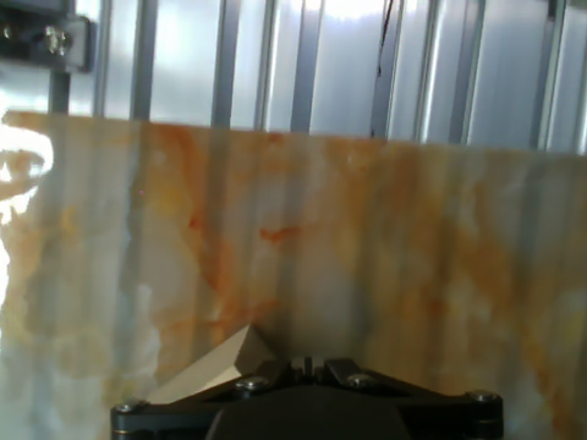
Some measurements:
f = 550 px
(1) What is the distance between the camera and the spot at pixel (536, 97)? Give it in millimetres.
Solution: 271
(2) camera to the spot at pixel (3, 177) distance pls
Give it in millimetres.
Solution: 282
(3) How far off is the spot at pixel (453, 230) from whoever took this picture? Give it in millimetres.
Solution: 278
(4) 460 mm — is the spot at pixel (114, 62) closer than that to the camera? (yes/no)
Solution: yes
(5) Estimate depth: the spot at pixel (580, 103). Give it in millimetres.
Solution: 271
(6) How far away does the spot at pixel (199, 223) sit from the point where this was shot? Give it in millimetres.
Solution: 281
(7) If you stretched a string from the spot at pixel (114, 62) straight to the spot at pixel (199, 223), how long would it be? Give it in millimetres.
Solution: 89
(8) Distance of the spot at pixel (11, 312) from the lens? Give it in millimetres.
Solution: 289
